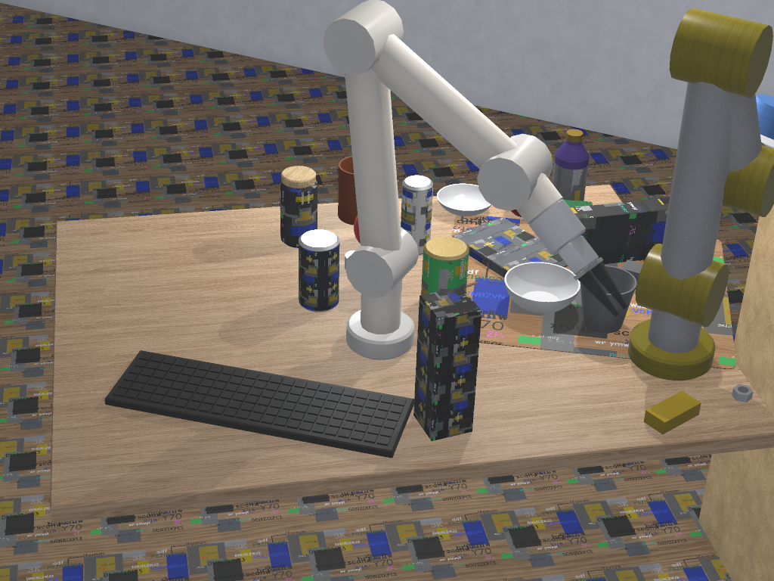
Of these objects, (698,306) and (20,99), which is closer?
(698,306)

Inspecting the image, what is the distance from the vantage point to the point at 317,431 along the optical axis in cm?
192.7

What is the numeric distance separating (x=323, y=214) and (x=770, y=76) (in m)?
2.603

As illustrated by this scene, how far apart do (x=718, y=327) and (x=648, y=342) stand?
170 millimetres

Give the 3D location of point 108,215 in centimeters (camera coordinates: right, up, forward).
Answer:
(-88.9, 23.8, 434.3)

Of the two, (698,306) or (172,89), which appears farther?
(172,89)

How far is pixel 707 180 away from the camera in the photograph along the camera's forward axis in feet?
6.323

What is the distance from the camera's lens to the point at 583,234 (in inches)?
91.66

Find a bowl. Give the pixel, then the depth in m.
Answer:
[462, 200], 2.550 m

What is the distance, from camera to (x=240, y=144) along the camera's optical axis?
4810 mm

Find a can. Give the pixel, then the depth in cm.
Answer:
[417,209], 233.0 cm

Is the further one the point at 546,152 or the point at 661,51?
the point at 661,51

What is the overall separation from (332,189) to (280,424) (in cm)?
265.5

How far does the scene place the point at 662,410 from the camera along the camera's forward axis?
1.984m

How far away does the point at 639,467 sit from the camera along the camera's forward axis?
11.001 ft

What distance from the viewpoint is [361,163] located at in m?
1.966

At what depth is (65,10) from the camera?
227.62 inches

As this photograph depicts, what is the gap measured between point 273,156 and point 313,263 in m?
2.619

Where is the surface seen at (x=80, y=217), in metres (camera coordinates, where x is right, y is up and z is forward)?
(-0.976, 0.232, 4.330)
